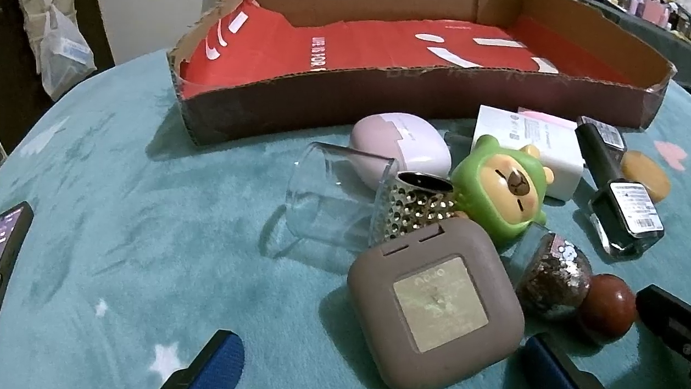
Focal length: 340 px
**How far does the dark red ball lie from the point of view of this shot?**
9.7cm or so.

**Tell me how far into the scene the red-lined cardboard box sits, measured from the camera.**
Maybe 28.6cm.

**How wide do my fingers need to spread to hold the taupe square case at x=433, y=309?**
About 4.7cm.

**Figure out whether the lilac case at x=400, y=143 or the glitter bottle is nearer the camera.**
the glitter bottle

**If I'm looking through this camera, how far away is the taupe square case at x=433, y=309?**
I'd say 9.6cm.

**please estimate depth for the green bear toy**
It's roughly 12.1cm from the lens.

